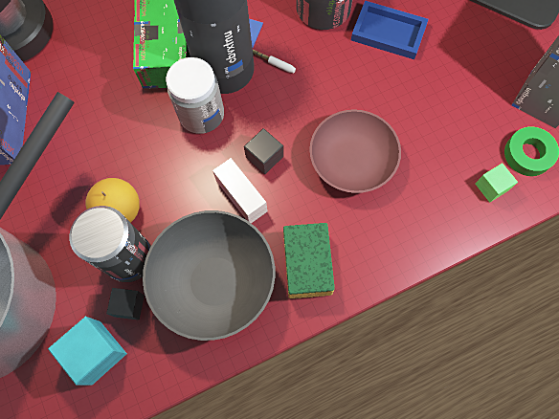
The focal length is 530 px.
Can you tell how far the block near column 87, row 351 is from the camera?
0.609 m.
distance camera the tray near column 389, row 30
0.807 m.
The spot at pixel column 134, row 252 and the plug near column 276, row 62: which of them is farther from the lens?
The plug near column 276, row 62.
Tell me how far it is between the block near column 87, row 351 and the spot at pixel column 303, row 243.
0.286 m.
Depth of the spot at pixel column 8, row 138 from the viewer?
0.718 m.
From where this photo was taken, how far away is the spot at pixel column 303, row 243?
0.664 m.
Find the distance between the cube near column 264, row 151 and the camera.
0.706 m.
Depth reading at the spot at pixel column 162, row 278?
0.667 m.
